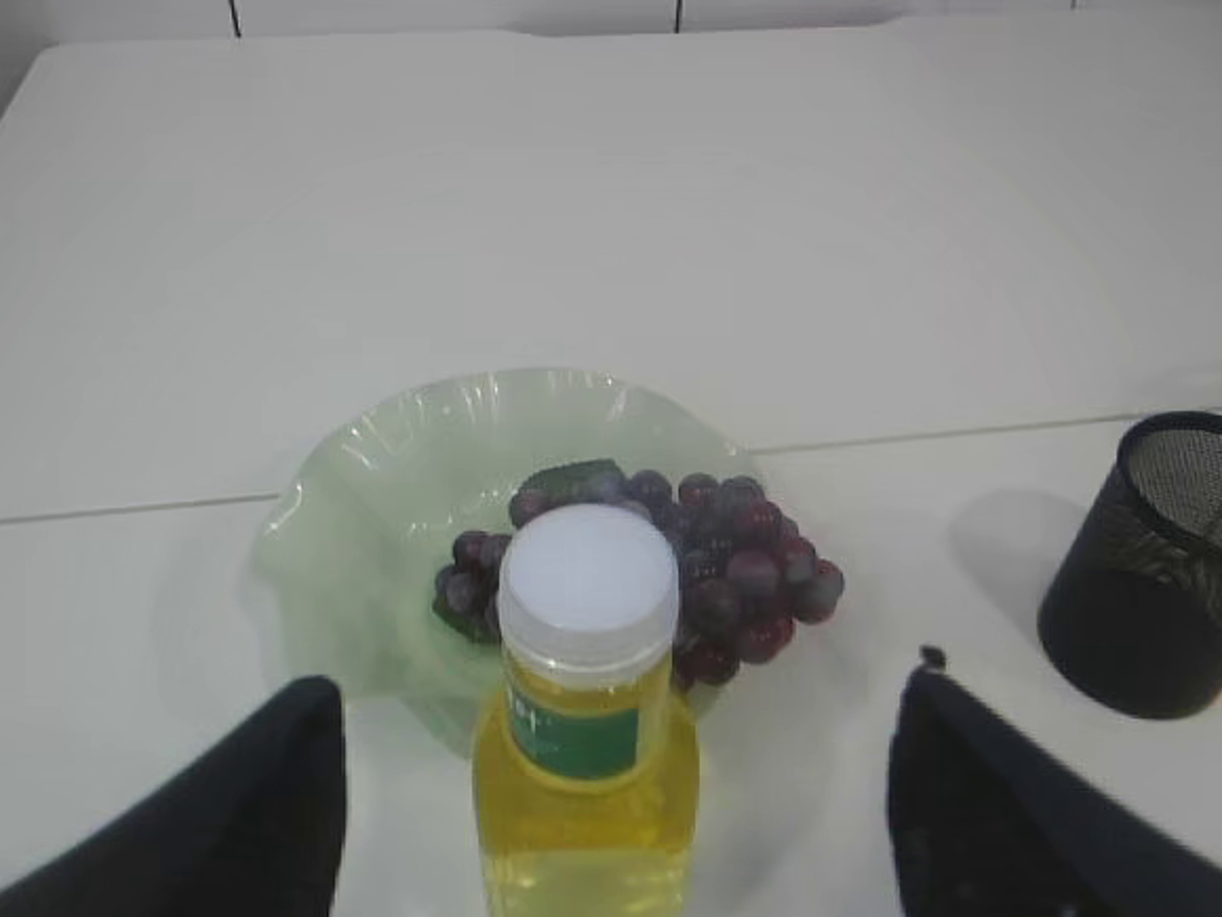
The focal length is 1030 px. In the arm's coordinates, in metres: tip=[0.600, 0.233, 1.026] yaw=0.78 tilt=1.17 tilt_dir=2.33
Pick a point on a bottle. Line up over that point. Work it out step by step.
Bottle: at (586, 764)
Going straight down, the gripper lands: below the picture
Gap right in the picture ≈ -0.001 m
Gap up in the picture ≈ 0.070 m
Picture right, in the arm's axes = (cos(yaw), sin(yaw)) = (cos(0.78), sin(0.78)) = (0.711, 0.703)
Picture up, in the arm's axes = (-sin(yaw), cos(yaw)) = (-0.703, 0.711)
Move = gap right · picture right + gap up · picture up = -0.001 · (0.711, 0.703) + 0.070 · (-0.703, 0.711) = (-0.050, 0.049) m
Goal = tip + move = (0.600, 0.233) + (-0.050, 0.049) = (0.550, 0.282) m
Length of the move = √((-0.050)² + 0.049²) = 0.070 m
Lined up already (within 0.02 m)? 0.070 ≥ 0.02, so no
